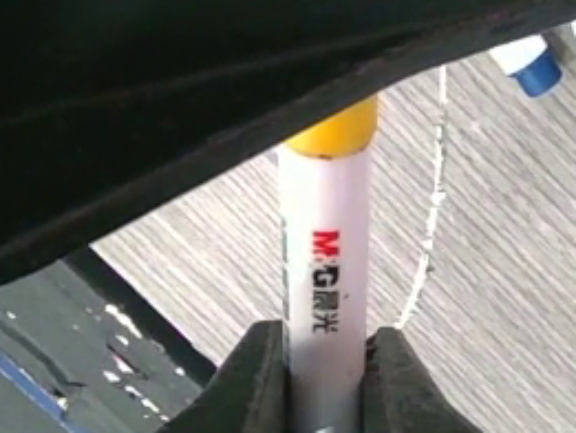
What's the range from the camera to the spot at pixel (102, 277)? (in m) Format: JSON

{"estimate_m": 0.298}

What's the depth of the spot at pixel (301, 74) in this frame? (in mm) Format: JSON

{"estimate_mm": 78}

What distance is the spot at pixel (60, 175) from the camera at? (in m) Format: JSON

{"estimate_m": 0.068}

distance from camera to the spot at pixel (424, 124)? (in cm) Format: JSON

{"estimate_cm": 22.4}

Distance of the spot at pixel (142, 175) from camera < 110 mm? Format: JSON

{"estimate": true}

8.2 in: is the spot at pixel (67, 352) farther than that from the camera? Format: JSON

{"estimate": true}

